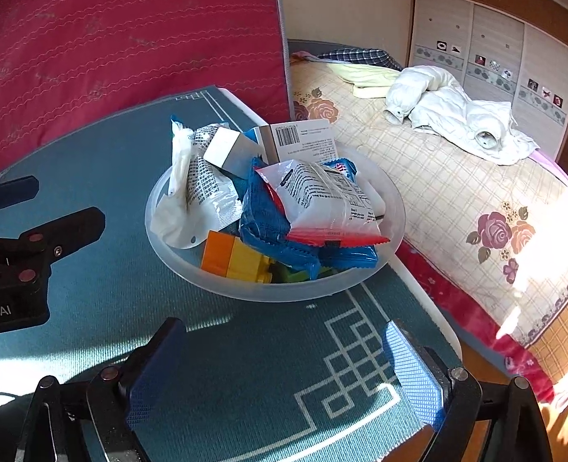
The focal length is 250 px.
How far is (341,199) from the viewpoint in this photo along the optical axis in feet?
0.445

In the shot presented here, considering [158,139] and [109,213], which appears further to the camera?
[158,139]

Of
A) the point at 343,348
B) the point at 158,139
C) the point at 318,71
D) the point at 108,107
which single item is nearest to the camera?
the point at 343,348

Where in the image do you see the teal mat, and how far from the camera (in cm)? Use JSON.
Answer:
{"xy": [266, 365], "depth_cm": 14.5}

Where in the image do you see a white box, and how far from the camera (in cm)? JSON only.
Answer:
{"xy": [225, 147], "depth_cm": 18.3}

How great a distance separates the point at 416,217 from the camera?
78.9 cm

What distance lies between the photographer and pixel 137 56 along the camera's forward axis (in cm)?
52.7

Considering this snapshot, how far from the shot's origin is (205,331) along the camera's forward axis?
0.520 ft

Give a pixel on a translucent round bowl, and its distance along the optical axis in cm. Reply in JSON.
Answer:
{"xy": [390, 199], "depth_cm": 21.9}

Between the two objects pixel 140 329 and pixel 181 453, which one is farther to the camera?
pixel 140 329

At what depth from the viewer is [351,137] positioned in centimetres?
91.7

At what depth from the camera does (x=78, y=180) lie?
0.984 feet

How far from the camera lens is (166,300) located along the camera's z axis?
0.568 ft

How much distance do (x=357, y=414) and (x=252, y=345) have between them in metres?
0.082

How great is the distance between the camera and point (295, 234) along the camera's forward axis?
13.1 centimetres

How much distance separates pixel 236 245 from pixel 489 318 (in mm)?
916

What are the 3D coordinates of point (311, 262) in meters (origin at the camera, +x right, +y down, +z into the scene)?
(0.016, 0.018, 0.145)

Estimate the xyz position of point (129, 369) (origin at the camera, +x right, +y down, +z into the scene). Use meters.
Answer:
(-0.053, 0.046, 0.065)

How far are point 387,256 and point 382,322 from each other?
0.048 meters

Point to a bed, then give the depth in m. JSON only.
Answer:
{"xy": [448, 174], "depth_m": 0.727}

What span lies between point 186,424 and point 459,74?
378.2 centimetres

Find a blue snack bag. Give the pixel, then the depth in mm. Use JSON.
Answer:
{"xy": [266, 224], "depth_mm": 137}

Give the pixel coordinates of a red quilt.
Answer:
[117,42]
